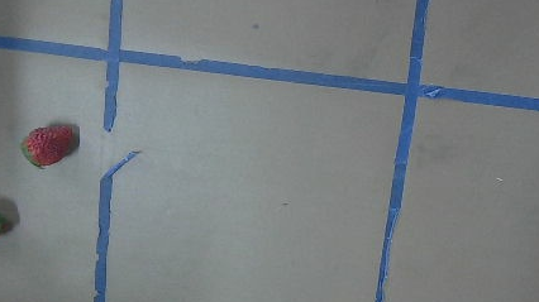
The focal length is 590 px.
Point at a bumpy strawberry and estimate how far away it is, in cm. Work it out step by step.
Position in the image: (49, 143)
Opposite edges: (24, 153), (74, 136)
Size in the image = √((74 − 24)² + (153 − 136)²) = 53 px
Actual size ≈ 4.0 cm
Distance = focal length × actual size / size in the image = 590 × 4.0 / 53 = 44.5 cm
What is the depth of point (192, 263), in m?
0.51
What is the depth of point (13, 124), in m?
0.49
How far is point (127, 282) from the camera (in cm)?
50.9
